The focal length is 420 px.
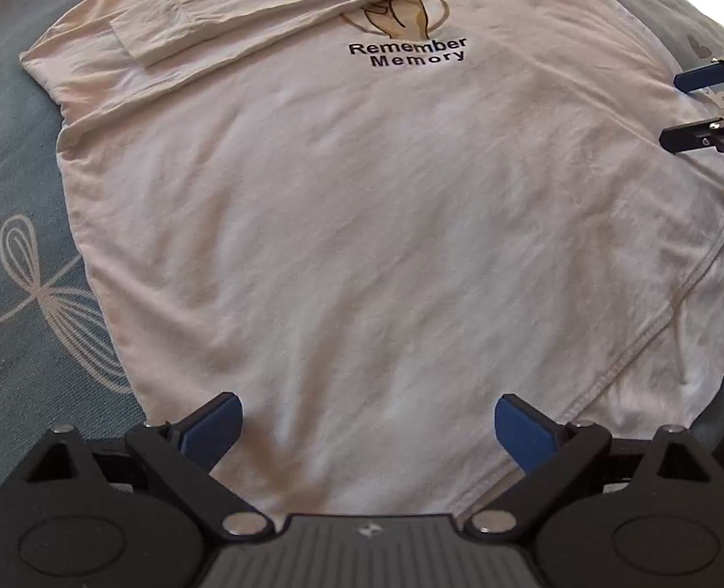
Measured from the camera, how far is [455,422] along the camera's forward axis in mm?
158

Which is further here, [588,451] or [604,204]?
[604,204]

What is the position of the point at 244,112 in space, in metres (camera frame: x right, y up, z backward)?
(-0.063, 0.097, -0.207)

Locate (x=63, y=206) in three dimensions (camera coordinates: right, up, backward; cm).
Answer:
(-16.1, 4.8, -18.4)

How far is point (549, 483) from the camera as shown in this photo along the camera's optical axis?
6.8 centimetres

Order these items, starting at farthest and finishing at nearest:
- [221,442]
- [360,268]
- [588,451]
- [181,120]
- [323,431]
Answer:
[181,120] → [360,268] → [323,431] → [221,442] → [588,451]

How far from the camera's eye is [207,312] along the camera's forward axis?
168 mm

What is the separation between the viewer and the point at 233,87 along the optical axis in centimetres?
21.5

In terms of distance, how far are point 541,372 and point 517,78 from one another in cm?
17.4

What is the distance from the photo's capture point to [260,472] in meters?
0.147

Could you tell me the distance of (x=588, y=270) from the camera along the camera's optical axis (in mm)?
182

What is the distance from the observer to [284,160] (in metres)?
0.196

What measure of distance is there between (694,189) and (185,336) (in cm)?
30.2

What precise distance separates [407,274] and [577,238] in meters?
0.087

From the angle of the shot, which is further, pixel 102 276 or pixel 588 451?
pixel 102 276

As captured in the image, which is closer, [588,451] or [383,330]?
[588,451]

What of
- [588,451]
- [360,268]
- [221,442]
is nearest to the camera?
[588,451]

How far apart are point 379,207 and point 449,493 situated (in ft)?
0.410

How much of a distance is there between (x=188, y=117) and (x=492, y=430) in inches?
8.55

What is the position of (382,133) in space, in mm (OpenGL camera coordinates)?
(10, 81, -203)

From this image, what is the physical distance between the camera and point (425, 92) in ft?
0.704

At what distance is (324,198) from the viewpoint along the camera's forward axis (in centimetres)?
18.9

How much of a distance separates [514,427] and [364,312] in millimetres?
75
